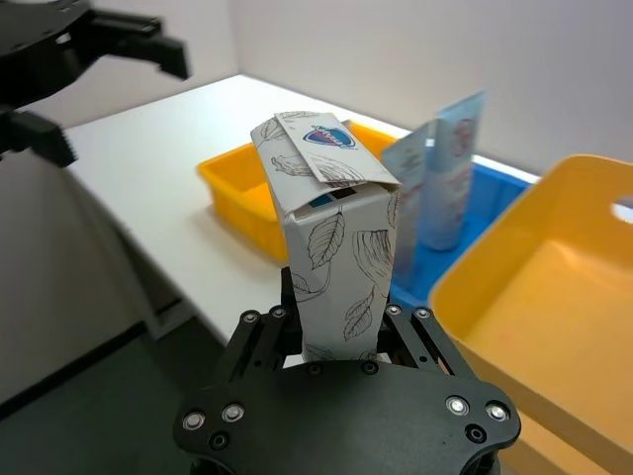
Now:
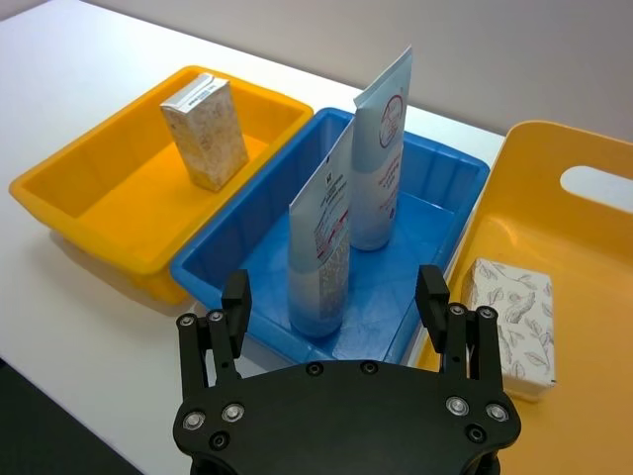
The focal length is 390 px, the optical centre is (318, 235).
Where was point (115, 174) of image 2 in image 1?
[256, 177]
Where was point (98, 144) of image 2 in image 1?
[252, 153]
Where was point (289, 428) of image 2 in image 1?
on the gripper
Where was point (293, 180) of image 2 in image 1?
hidden
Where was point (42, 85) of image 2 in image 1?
[215, 123]
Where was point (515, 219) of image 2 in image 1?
[573, 246]
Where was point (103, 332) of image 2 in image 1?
[230, 271]
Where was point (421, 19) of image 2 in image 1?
[506, 90]
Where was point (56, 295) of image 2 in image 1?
[203, 245]
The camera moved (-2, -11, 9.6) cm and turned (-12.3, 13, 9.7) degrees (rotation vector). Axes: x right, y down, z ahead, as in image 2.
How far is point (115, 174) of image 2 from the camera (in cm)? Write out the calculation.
Match in image 1: (256, 177)
Lens distortion: small
With the camera's turn undone = (256, 177) rotated by (12.3, -13, -9.7) degrees = (136, 101)
Disparity in y = 101 - 174 = -73 px
Pixels from centre = 101 - 235 = -134 px
Depth = (focal length * move down - pixels from centre * move ahead) / disparity = (390 * (-11) - (-134) * 9.6) / (-73) = (-4290 - (-1286.4)) / (-73) = -3003.6 / (-73) = 41.1 cm
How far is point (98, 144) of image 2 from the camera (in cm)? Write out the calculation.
Match in image 1: (252, 153)
Lens distortion: small
With the camera's turn undone = (252, 153) rotated by (12.3, -13, -9.7) degrees = (124, 73)
Disparity in y = 73 - 144 = -71 px
Pixels from centre = 73 - 235 = -162 px
Depth = (focal length * move down - pixels from centre * move ahead) / disparity = (390 * (-11) - (-162) * 9.6) / (-71) = (-4290 - (-1555.2)) / (-71) = -2734.8 / (-71) = 38.5 cm
